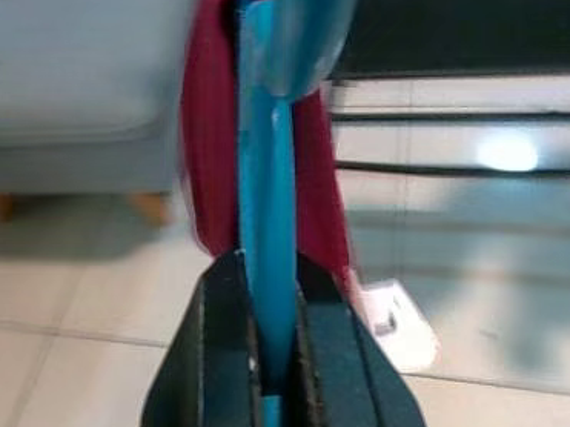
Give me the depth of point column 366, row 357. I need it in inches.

3.1 inches from the camera.

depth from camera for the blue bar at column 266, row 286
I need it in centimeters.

Its depth is about 8.2 centimeters.

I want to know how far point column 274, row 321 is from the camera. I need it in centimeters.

The camera is 8.2 centimeters from point column 274, row 321.

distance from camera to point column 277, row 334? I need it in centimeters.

8.3 centimeters, roughly.

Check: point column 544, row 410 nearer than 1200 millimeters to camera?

yep

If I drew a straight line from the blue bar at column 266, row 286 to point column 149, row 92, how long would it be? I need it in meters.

Just about 0.803 meters.

